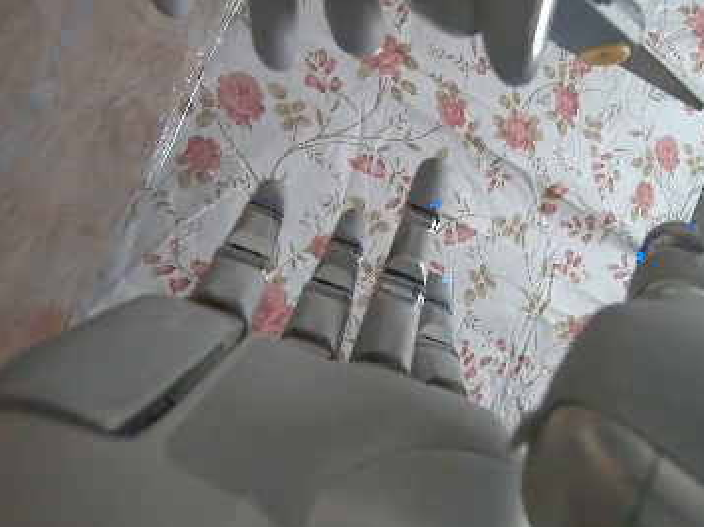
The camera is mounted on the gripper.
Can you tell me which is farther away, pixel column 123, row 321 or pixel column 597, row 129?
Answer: Pixel column 597, row 129
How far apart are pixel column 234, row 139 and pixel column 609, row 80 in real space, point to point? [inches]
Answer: 24.8 in
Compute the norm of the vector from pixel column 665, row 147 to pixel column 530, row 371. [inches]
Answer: 18.1 in
